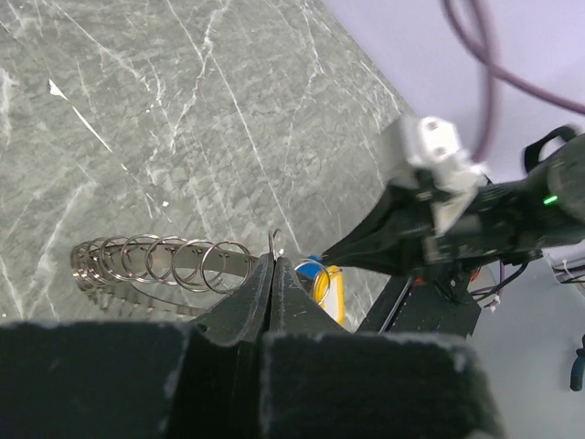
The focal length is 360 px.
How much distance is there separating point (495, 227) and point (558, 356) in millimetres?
562

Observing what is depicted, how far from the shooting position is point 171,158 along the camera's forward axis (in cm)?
40.4

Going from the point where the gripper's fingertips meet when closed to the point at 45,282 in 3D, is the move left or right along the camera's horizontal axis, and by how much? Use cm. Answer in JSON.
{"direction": "left", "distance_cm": 19.8}

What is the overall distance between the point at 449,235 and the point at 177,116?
33.6 cm

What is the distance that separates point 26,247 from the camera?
296mm

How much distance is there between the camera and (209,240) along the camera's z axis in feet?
1.268

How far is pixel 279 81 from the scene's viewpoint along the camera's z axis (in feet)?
1.856

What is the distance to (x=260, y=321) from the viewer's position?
83 millimetres

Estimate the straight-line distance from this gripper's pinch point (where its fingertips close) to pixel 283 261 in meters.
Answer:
0.012

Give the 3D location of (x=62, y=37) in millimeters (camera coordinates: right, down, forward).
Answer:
(-257, -208, 398)

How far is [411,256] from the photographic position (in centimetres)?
28.9

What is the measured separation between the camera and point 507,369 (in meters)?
0.551

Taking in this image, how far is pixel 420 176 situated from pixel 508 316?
0.541 metres

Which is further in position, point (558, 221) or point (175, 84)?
point (175, 84)

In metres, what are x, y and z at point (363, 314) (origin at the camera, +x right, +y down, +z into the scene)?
(0.091, 0.117, 0.453)

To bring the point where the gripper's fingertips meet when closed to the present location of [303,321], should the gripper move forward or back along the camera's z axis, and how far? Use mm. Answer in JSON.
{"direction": "back", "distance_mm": 67}

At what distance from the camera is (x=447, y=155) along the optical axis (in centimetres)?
21.4

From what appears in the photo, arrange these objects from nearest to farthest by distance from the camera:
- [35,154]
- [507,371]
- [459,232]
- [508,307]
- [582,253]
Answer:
[459,232], [35,154], [507,371], [508,307], [582,253]

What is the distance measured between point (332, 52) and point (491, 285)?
0.522 m

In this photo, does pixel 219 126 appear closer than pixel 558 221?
No

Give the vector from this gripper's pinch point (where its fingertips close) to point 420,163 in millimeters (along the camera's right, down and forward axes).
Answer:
(80, -51, 54)

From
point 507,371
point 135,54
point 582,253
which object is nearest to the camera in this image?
point 135,54

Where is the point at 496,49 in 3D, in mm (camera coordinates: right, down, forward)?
(388, -325, 668)

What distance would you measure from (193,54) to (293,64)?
0.604ft

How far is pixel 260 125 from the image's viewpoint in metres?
0.501

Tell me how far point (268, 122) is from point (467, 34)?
0.461m

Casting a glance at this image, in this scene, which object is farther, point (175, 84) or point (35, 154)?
point (175, 84)
